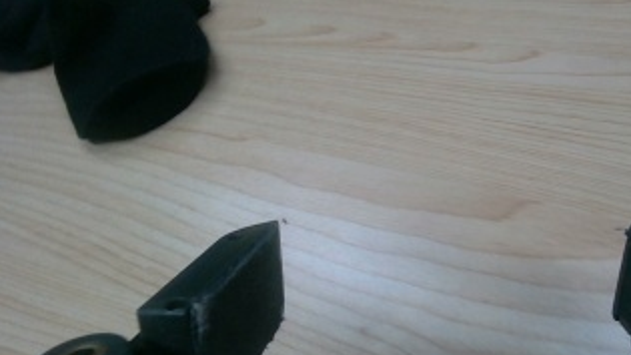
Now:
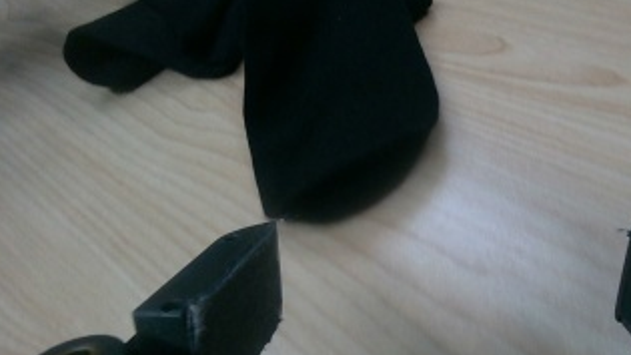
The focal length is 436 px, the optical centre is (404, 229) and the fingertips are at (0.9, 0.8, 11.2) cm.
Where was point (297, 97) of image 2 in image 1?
[100, 61]
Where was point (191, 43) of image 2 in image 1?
[6, 43]
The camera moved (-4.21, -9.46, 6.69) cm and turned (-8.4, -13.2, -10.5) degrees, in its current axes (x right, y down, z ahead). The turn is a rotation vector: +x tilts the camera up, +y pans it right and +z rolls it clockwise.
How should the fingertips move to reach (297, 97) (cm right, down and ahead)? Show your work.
Match in image 1: (100, 61)
Lens distortion: small
Corrected for the turn = (100, 61) rotated by (8.4, 13.2, 10.5) degrees = (252, -35)
Parallax in y = -35 − 97 = -132 px
Pixels from centre = -35 − 229 = -264 px
Depth = (focal length × move down − pixels from centre × move ahead) / parallax = (436 × (-9.46) − (-264) × 6.69) / (-132) = (-4124.56 − (-1766.16)) / (-132) = -2358.4 / (-132) = 17.9 cm
Right of the camera = (x − centre x) × depth / focal length = (297 − 404) × 17.9 / 436 = -4.4 cm
Down from the camera = (y − centre y) × depth / focal length = (97 − 229) × 17.9 / 436 = -5.4 cm
Offset = (right, down, depth) − fingertips = (-4.4, -5.4, 17.9) − (0.9, 0.8, 11.2) = (-5.3, -6.2, 6.7) cm
If I closed now, would that point be between the fingertips? no
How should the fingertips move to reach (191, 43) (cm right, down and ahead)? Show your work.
Match in image 1: (6, 43)
Lens distortion: small
Corrected for the turn = (6, 43) rotated by (8.4, 13.2, 10.5) degrees = (178, -59)
Parallax in y = -59 − 43 = -102 px
Pixels from centre = -59 − 229 = -288 px
Depth = (focal length × move down − pixels from centre × move ahead) / parallax = (436 × (-9.46) − (-288) × 6.69) / (-102) = (-4124.56 − (-1926.72)) / (-102) = -2197.84 / (-102) = 21.5 cm
Right of the camera ≈ -10.6 cm
Down from the camera ≈ -9.3 cm
Offset = (right, down, depth) − fingertips = (-10.6, -9.3, 21.5) − (0.9, 0.8, 11.2) = (-11.5, -10.1, 10.3) cm
If I closed now, would that point be between the fingertips? no
